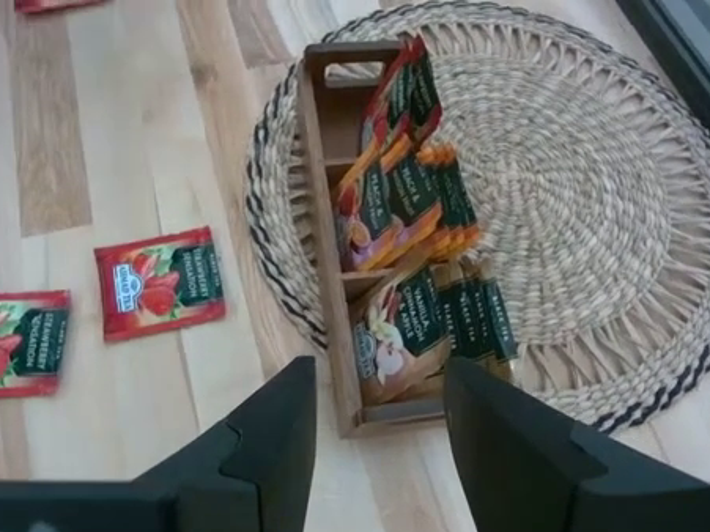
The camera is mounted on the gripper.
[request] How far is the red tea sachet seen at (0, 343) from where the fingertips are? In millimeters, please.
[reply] Around 287 millimeters, I'd say.
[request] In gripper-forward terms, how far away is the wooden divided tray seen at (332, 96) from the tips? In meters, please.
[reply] Approximately 0.292 meters.
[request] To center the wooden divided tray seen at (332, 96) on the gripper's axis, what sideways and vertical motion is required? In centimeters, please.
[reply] It's 1.1 centimeters left and 5.5 centimeters up.
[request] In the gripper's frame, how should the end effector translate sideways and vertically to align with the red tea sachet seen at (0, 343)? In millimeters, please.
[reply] It's 210 millimeters left and 83 millimeters down in the gripper's frame.
